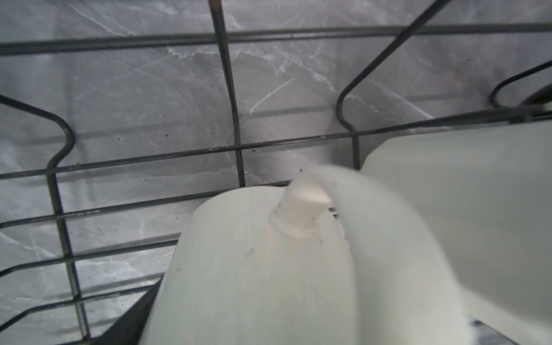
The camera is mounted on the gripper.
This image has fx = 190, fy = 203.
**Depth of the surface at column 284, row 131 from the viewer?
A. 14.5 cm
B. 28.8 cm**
A

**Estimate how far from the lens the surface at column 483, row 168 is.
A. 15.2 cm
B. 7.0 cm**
B

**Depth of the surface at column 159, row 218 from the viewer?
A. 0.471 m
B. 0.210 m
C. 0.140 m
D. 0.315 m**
C

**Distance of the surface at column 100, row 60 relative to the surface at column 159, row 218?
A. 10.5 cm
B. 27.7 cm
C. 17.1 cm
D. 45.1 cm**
A

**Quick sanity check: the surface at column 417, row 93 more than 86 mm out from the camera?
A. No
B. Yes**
B

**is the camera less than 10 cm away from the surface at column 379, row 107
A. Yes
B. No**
B

